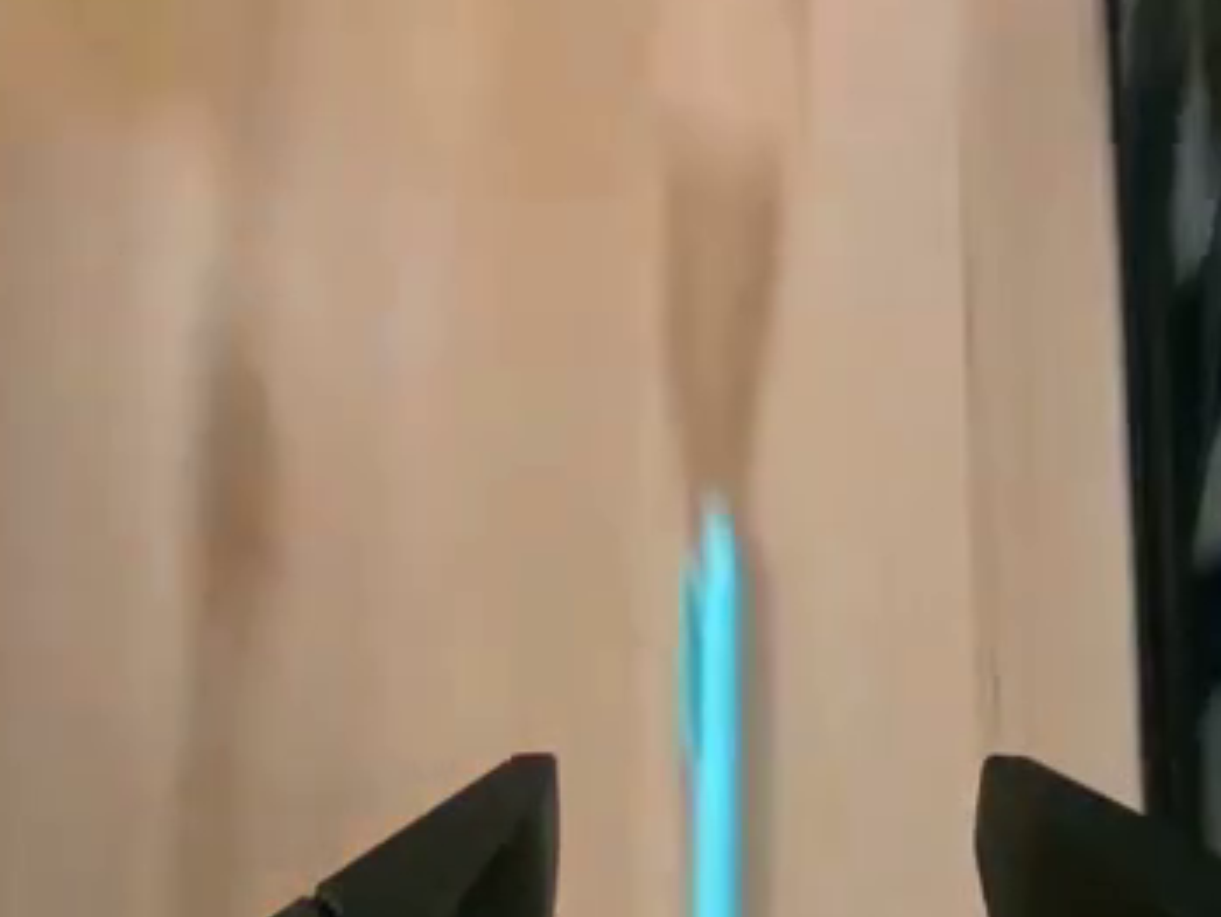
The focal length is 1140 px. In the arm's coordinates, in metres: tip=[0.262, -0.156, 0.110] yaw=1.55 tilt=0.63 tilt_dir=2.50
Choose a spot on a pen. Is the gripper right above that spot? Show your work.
Pen: at (711, 855)
Going straight down, the gripper lands at: (491, 799)
Gap right in the image ≈ 0.048 m
Gap up in the image ≈ -0.013 m
Image right, in the arm's axes = (cos(yaw), sin(yaw)) = (cos(1.55), sin(1.55)) = (0.021, 1.000)
Image up, in the arm's axes = (-sin(yaw), cos(yaw)) = (-1.000, 0.021)
Move = gap right × image right + gap up × image up = 0.048 × (0.021, 1.000) + (-0.013) × (-1.000, 0.021) = (0.014, 0.048) m
New position = tip + move = (0.262, -0.156) + (0.014, 0.048) = (0.276, -0.108) m
Length of the move = √(0.014² + 0.048²) = 0.050 m
Lined up (within 0.02 m)? 0.050 ≥ 0.02, so no
